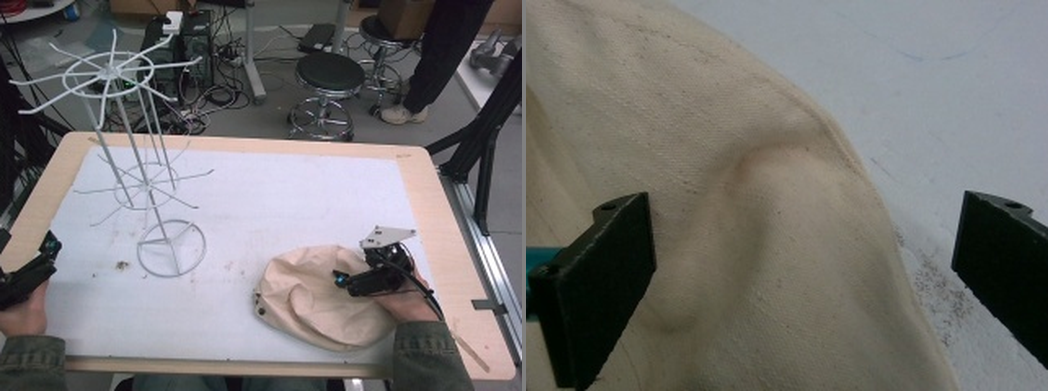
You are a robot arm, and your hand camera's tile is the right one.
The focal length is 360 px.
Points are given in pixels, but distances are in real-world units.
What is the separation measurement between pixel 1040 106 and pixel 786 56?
132 mm

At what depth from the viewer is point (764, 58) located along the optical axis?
0.586 feet

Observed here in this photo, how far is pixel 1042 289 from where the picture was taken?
74 mm

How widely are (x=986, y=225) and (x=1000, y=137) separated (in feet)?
0.34

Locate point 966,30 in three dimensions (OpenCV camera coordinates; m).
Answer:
(0.102, -0.095, 0.208)

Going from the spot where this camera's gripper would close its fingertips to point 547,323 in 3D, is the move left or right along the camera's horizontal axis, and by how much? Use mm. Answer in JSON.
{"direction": "left", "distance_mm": 43}

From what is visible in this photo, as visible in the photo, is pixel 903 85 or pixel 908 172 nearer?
pixel 908 172

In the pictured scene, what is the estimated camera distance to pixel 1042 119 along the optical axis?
7.19 inches

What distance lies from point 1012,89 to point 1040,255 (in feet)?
0.49

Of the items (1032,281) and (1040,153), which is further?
(1040,153)

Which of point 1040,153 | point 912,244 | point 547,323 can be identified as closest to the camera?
point 547,323

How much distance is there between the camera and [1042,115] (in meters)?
0.18

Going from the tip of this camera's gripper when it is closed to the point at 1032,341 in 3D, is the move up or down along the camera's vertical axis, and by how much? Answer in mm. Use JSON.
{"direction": "down", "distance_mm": 24}

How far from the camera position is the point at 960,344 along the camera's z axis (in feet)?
0.42

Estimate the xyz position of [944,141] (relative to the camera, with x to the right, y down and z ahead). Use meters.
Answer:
(0.073, -0.025, 0.168)

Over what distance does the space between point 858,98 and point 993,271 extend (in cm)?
10.9

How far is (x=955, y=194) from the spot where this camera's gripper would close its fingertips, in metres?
0.08

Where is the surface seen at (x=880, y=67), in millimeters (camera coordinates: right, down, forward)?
(48, -66, 186)

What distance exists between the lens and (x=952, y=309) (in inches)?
5.21

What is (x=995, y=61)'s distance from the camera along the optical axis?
199 mm

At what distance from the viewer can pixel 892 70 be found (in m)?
0.18

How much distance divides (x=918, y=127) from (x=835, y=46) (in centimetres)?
6.2

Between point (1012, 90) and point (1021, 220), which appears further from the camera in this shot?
point (1012, 90)

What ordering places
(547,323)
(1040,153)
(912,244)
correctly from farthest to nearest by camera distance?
(1040,153) > (912,244) > (547,323)

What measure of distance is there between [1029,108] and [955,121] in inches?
1.70

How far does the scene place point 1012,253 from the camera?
8.1cm

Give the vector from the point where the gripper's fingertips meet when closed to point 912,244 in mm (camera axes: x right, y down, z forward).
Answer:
(47, 13, 29)
